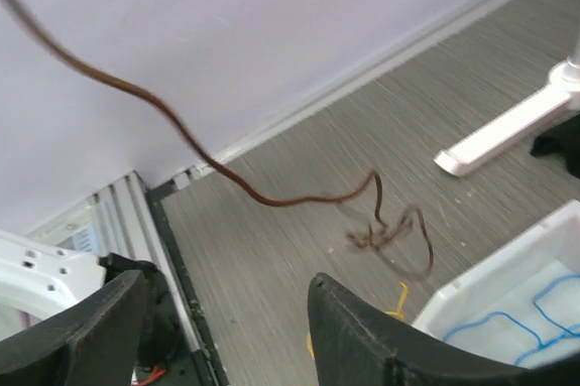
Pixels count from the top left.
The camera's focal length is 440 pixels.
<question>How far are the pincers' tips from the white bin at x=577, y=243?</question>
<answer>Approximately 0.376 m</answer>
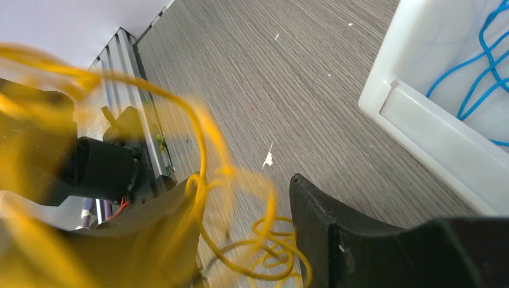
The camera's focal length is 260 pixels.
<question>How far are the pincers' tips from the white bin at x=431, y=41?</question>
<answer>Approximately 0.116 m</answer>
